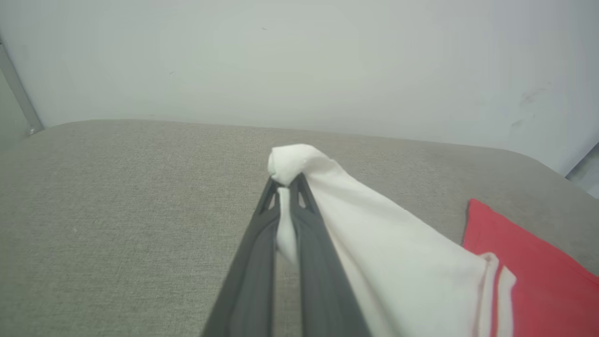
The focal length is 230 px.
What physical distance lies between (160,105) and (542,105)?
3.730 feet

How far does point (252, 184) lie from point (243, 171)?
0.03m

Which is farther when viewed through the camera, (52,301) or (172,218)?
(172,218)

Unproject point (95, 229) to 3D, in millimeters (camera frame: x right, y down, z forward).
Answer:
(-199, 68, 217)

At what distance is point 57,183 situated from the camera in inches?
10.21

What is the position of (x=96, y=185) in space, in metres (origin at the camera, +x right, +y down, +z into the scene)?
(-0.239, 0.030, 0.264)

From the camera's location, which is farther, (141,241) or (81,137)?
(81,137)

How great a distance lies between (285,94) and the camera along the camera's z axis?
590mm

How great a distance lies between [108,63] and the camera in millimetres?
506

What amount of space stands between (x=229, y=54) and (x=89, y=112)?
0.39 meters

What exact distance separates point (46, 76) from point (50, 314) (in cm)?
61.9

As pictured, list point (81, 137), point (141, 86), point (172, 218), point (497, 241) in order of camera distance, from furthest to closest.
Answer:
point (141, 86), point (81, 137), point (497, 241), point (172, 218)

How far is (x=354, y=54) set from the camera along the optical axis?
1.814ft

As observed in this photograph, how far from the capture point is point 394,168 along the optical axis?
14.97 inches

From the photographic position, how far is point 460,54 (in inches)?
22.83

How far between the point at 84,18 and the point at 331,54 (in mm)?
533

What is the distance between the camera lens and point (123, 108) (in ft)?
1.87

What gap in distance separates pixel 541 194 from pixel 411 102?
356 millimetres

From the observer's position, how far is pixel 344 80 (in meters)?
0.58

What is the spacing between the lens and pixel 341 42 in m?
0.53

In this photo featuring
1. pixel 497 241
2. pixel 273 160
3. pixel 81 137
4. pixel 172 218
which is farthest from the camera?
pixel 81 137

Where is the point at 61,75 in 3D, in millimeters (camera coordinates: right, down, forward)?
(-553, -197, 506)
